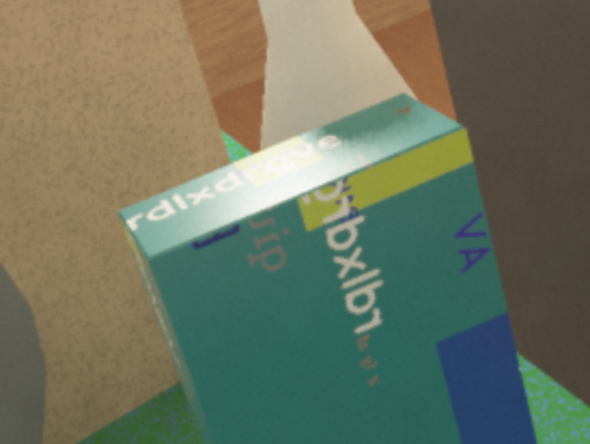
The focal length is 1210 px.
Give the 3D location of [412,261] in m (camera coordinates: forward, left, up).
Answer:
(0.343, -0.032, -0.011)

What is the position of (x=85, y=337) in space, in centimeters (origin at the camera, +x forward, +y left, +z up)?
(55.2, 9.7, -5.3)

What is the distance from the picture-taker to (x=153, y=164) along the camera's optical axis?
55.1 centimetres

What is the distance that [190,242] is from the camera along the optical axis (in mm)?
317

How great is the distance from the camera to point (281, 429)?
0.35 m

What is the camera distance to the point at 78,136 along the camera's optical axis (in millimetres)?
526

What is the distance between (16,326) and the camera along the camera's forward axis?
1.255 ft

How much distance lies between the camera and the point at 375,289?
342mm

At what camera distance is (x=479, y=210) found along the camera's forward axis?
0.34 meters

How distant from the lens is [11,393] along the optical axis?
380 millimetres

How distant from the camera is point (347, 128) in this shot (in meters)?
0.35
